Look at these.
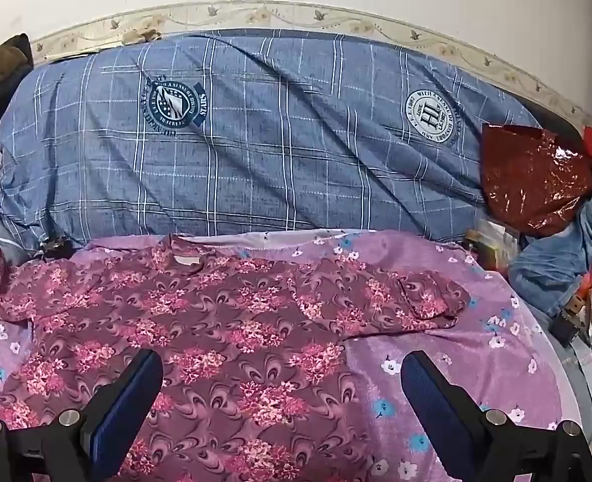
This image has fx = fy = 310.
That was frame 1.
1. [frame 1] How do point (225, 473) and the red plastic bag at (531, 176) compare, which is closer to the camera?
point (225, 473)
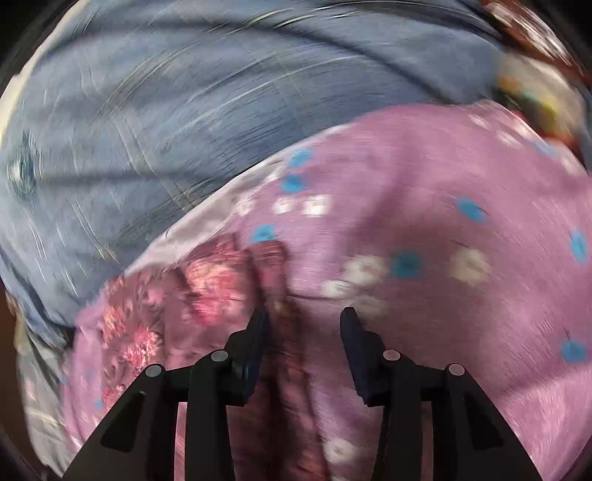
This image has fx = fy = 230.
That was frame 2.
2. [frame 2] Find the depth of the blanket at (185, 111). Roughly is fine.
approximately 15 cm
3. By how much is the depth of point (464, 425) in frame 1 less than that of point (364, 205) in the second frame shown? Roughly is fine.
9 cm
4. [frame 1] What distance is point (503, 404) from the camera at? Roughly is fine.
approximately 29 cm
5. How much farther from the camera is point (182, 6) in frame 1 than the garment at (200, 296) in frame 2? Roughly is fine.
48 cm
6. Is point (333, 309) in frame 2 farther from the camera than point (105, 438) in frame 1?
yep
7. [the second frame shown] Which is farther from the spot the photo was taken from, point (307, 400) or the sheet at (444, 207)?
the sheet at (444, 207)
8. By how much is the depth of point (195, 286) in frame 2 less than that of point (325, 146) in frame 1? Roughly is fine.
41 cm
